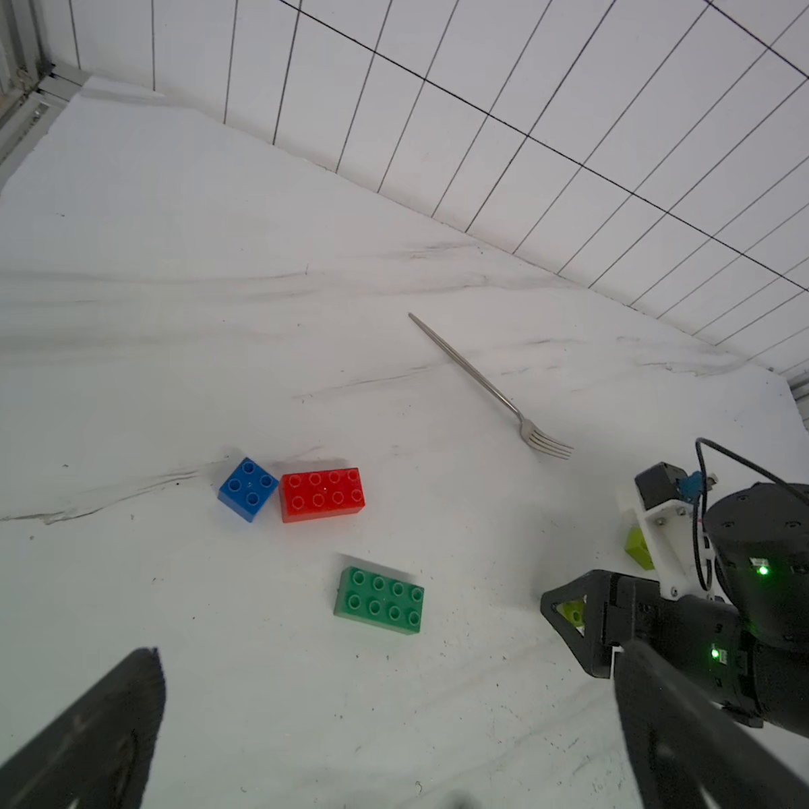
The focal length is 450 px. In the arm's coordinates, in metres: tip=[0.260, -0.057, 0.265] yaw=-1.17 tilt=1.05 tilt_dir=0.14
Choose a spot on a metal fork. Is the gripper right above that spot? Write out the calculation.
Metal fork: at (528, 431)
Spot straight below the gripper: (222, 678)
Error right in the image ≈ 0.279 m
Error up in the image ≈ 0.216 m
Image right, in the arm's axes = (cos(yaw), sin(yaw)) = (cos(-1.17), sin(-1.17)) = (0.390, -0.921)
Image up, in the arm's axes = (-sin(yaw), cos(yaw)) = (0.921, 0.390)
Move = error right × image right + error up × image up = 0.279 × (0.390, -0.921) + 0.216 × (0.921, 0.390) = (0.308, -0.173) m
Goal = tip + move = (0.260, -0.057) + (0.308, -0.173) = (0.568, -0.230) m
Length of the move = √(0.308² + (-0.173)²) = 0.353 m
Lined up (within 0.02 m)? 0.353 ≥ 0.02, so no
